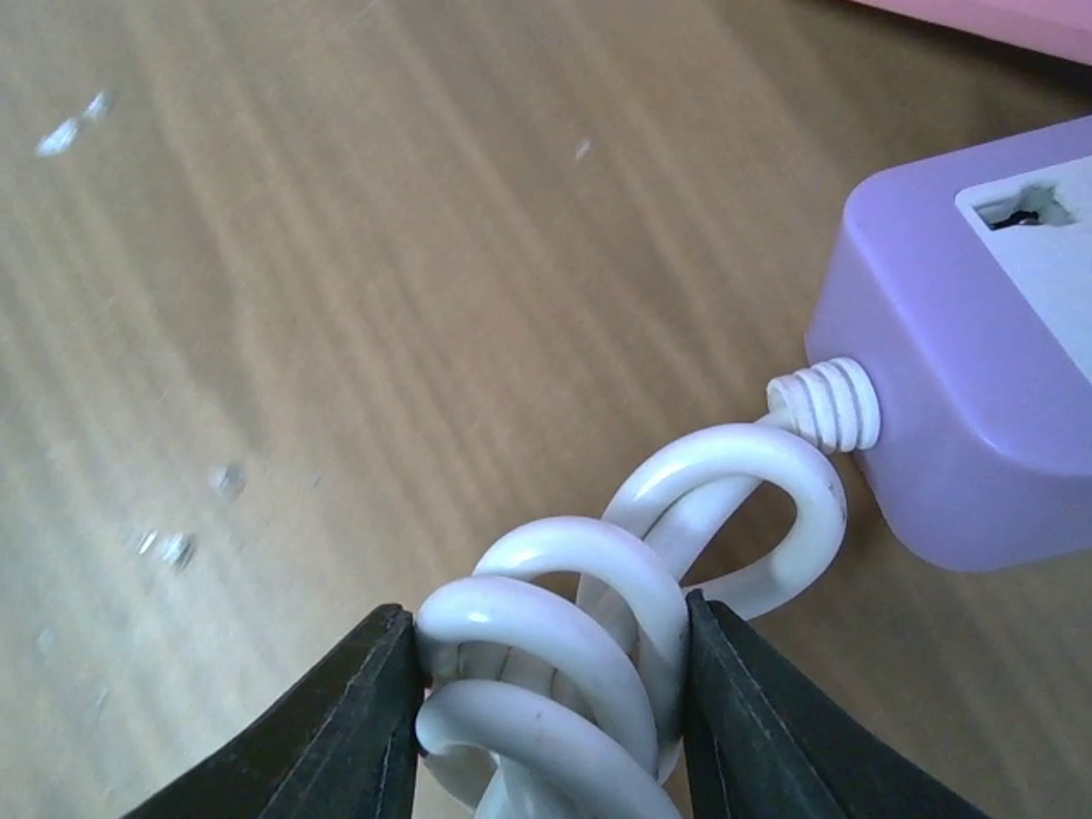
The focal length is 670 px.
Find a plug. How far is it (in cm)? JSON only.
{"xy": [958, 290], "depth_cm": 8.0}
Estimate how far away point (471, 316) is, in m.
0.124
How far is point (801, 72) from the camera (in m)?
0.125
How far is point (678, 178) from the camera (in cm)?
12.4
